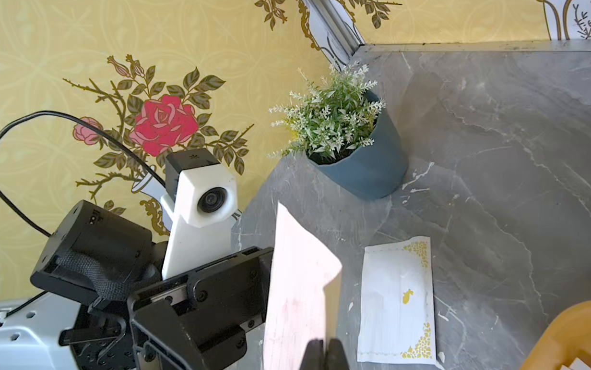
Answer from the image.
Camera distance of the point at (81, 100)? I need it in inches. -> 23.6 in
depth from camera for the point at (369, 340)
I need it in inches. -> 16.1 in
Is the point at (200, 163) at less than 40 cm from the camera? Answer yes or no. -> yes
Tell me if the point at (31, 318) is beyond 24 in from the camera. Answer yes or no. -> no
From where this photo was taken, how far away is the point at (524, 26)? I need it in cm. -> 48.1 cm
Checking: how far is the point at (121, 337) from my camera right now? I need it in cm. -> 27.9 cm
